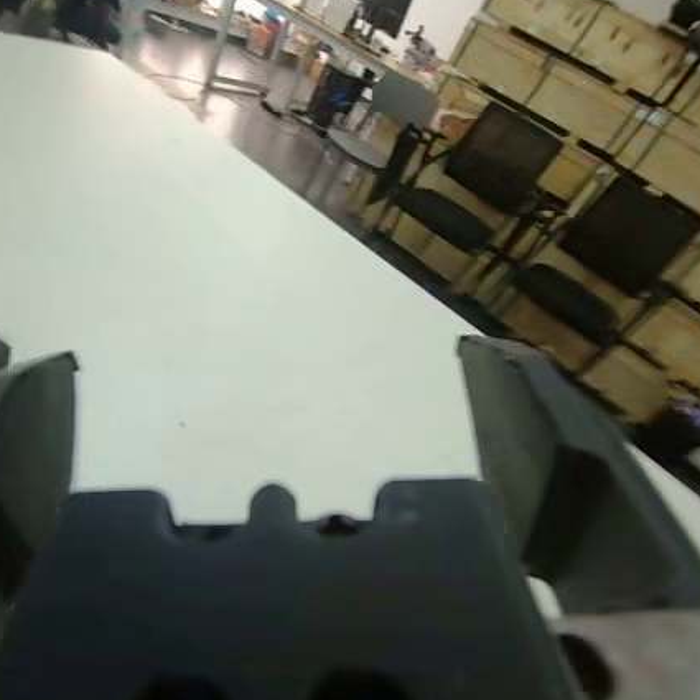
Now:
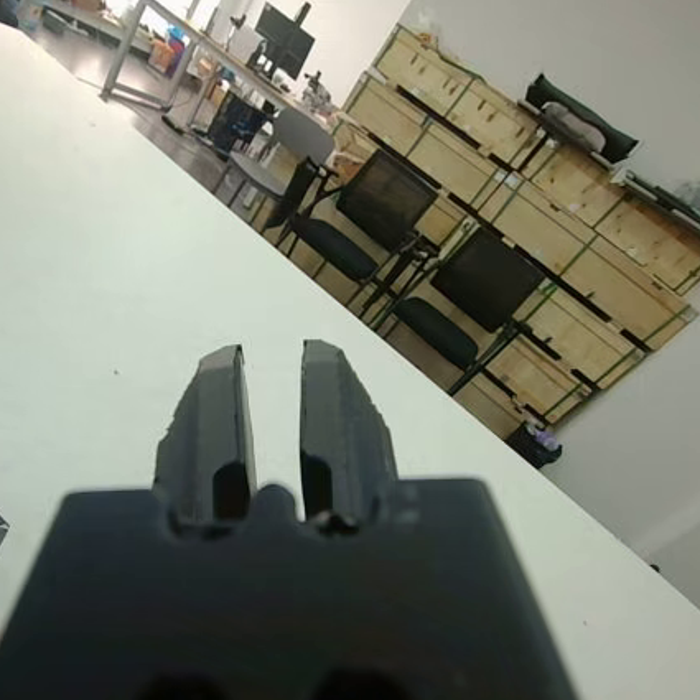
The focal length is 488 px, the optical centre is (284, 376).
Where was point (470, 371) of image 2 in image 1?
[609, 344]
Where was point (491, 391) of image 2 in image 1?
[637, 365]
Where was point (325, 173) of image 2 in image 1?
[430, 138]
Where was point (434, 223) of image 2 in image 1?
[560, 176]
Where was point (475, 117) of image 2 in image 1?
[607, 50]
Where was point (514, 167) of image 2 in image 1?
[659, 101]
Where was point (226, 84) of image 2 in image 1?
[324, 56]
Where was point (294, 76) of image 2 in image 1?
[394, 35]
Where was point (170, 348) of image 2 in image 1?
[236, 382]
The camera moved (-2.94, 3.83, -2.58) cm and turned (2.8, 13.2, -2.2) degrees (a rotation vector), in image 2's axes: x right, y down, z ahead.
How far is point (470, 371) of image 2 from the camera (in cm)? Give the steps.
Same point in image 1: (609, 344)
Lens distortion: small
Corrected for the turn = (609, 344) rotated by (-2.8, -13.2, 2.2) degrees = (466, 379)
Shift in y = 379 - 371 = 8 px, too small to triangulate
Depth ≈ 264.0 cm
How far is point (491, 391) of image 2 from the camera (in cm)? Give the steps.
Same point in image 1: (637, 365)
Lens distortion: small
Corrected for the turn = (637, 365) rotated by (-2.8, -13.2, 2.2) degrees = (488, 399)
Shift in y = 399 - 391 = 8 px, too small to triangulate
Depth ≈ 290.4 cm
